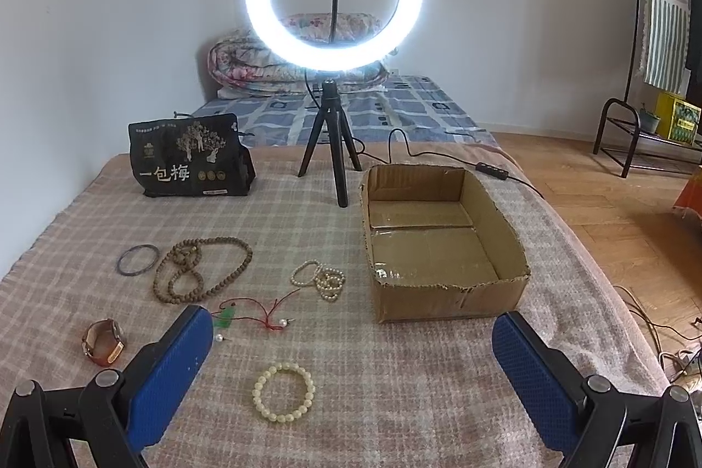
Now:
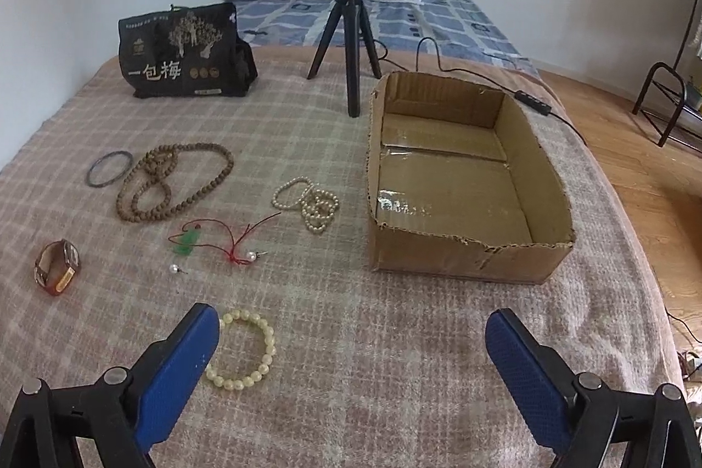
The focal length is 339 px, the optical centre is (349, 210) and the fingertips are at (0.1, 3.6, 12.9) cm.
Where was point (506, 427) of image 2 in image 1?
[503, 416]
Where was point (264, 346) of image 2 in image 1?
[305, 386]
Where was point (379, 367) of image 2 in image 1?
[396, 389]
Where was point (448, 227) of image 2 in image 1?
[431, 280]
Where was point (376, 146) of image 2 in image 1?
[368, 229]
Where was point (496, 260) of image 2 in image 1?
[471, 299]
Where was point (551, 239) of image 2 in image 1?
[511, 276]
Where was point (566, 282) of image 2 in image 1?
[534, 309]
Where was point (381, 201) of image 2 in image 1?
[377, 271]
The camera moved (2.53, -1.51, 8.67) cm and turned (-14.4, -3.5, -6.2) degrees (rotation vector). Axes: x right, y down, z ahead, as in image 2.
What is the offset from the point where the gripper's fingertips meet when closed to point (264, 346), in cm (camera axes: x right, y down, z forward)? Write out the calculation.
Same point in image 1: (305, 386)
Lens distortion: too large to triangulate
Estimated depth ≈ 22.6 cm
Right of the camera ≈ -6.2 cm
Down from the camera ≈ 9.9 cm
From the fingertips = (right, down, depth) - fingertips = (-6.2, 9.9, 22.6) - (0.1, 3.6, 12.9) = (-6.3, 6.3, 9.7) cm
Is that point where the fingertips would close? no
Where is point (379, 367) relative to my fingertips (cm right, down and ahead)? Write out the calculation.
Same point in image 1: (396, 389)
Lens distortion: too large to triangulate
Estimated depth ≈ 21.8 cm
Right of the camera ≈ 2.1 cm
Down from the camera ≈ 11.0 cm
From the fingertips = (right, down, depth) - fingertips = (2.1, 11.0, 21.8) - (0.1, 3.6, 12.9) = (2.0, 7.4, 8.9) cm
Is that point where the fingertips would close? no
